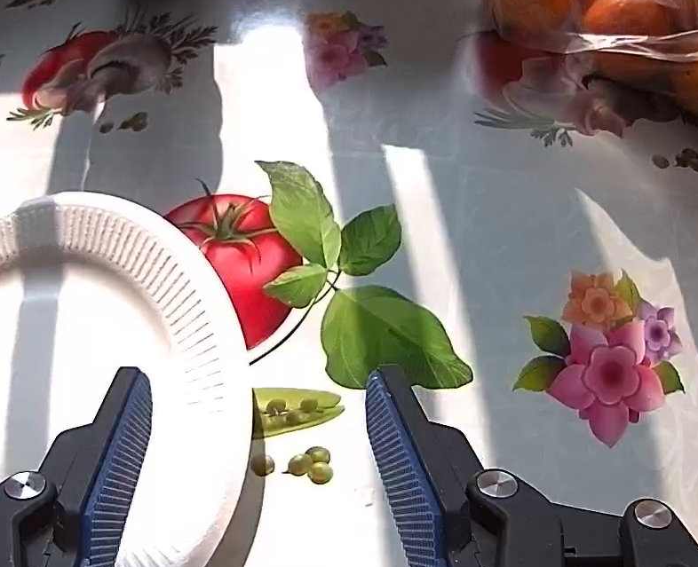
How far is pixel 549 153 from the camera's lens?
200 millimetres

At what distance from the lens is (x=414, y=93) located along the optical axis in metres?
0.22

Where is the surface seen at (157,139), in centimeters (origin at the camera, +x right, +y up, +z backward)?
(-8.5, 6.4, -22.7)

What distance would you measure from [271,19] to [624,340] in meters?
0.22

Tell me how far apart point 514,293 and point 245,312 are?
3.65 inches

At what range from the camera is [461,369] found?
0.17 meters

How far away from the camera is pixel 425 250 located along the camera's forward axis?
7.44 inches

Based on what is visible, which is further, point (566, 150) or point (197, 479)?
point (566, 150)

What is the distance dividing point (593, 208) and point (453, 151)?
59mm

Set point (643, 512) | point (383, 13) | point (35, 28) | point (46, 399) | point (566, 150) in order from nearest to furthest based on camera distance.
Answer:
point (643, 512), point (46, 399), point (566, 150), point (383, 13), point (35, 28)

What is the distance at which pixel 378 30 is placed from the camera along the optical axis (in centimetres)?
24.0

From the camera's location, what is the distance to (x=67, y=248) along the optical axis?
0.20 metres

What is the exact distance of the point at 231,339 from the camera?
0.556ft

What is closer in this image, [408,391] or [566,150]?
[408,391]

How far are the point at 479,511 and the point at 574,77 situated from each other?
0.20 metres

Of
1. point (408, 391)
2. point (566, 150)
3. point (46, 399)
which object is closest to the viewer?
point (408, 391)

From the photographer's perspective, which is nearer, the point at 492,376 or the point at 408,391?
the point at 408,391

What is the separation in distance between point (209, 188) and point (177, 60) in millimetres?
89

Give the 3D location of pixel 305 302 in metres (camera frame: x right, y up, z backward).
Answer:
(-0.015, -0.006, -0.187)

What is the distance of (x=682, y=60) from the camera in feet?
0.56

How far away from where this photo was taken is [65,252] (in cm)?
19.5

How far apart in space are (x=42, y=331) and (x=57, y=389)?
0.087 ft

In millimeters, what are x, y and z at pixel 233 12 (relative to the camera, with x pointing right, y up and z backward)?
(-58, 144, -261)
